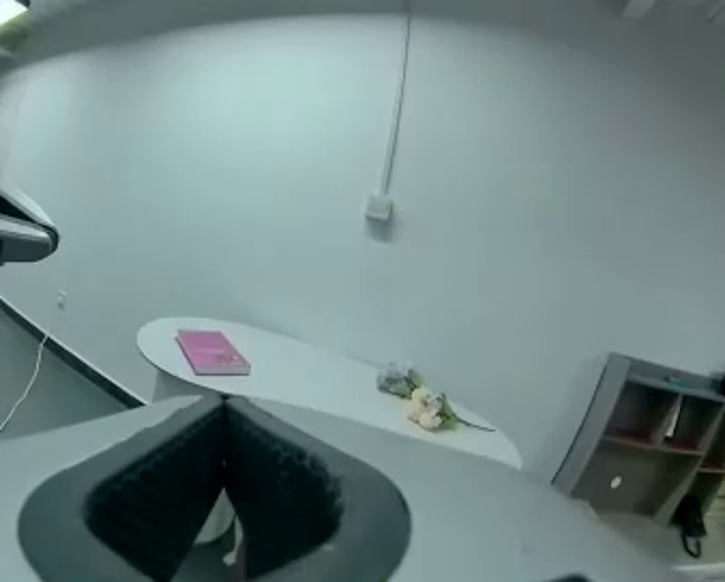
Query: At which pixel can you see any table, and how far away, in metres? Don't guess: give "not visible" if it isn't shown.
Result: <327, 374>, 1.05m
